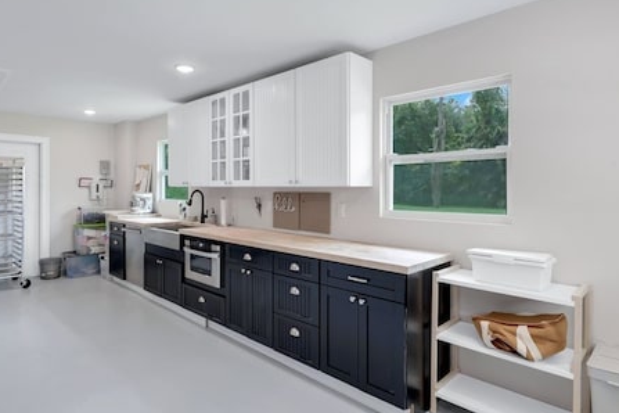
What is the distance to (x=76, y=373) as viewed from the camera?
2747 mm

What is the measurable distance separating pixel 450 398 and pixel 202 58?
3018 millimetres

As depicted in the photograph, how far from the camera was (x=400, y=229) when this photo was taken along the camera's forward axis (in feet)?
9.93

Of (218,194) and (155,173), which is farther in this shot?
(155,173)

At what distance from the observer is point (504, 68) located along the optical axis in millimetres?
2548

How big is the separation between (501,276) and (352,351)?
0.99 meters

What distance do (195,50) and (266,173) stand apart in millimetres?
1176

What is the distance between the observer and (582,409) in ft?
6.96

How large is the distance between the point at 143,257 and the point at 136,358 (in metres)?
1.82

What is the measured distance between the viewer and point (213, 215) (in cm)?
470

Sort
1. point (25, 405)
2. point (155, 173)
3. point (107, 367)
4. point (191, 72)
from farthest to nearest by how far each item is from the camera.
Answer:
1. point (155, 173)
2. point (191, 72)
3. point (107, 367)
4. point (25, 405)

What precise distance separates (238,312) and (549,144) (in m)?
2.53

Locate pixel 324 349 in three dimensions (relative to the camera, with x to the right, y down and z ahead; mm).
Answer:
(92, 973, 2729)

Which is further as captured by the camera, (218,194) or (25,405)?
(218,194)

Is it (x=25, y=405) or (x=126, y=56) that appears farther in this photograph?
(x=126, y=56)

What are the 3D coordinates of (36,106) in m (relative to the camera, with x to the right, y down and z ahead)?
(-3.58, -1.32, 4.84)

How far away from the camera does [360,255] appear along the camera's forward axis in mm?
2582

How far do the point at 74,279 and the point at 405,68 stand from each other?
533 cm

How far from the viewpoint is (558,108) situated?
236 cm

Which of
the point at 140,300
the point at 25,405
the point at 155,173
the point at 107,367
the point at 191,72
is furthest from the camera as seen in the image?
the point at 155,173

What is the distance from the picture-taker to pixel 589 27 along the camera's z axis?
2.25 metres

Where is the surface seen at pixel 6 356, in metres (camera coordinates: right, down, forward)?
(-2.42, 1.20, 2.95)

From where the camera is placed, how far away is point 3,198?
5.13 meters
